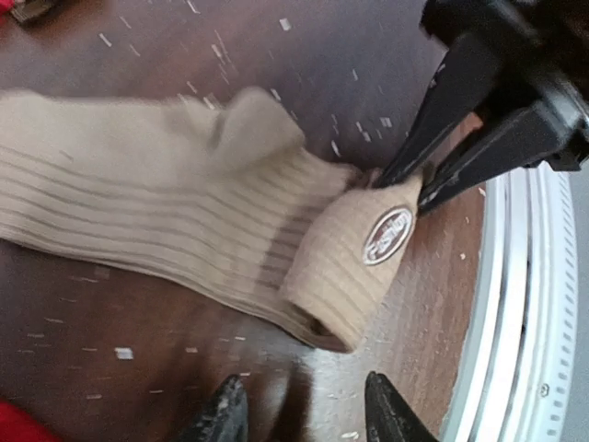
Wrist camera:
In the camera's view, which direction should the gripper travel to get farther from the ribbed light-tan fabric sock located at [185, 192], left or right?
=> right
Would pushing the ribbed light-tan fabric sock located at [185, 192] toward the gripper mean moving it rightward in the camera's view?
=> yes
